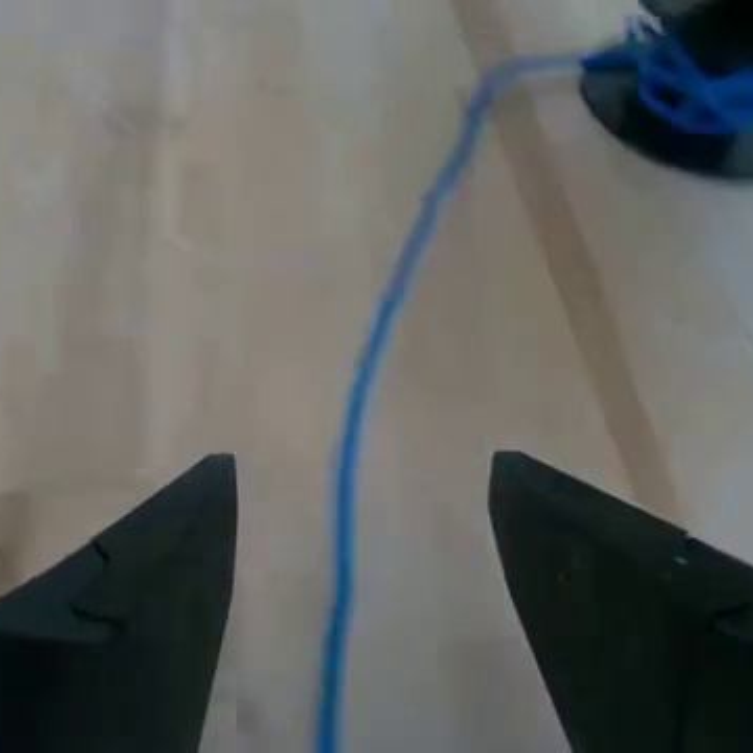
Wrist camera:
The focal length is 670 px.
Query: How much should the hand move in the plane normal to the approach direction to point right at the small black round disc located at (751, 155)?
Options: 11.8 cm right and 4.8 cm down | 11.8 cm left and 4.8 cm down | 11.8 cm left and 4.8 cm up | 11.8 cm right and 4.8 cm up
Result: 11.8 cm right and 4.8 cm up
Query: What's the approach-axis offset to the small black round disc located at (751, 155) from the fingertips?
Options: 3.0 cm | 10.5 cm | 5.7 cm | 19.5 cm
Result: 10.5 cm
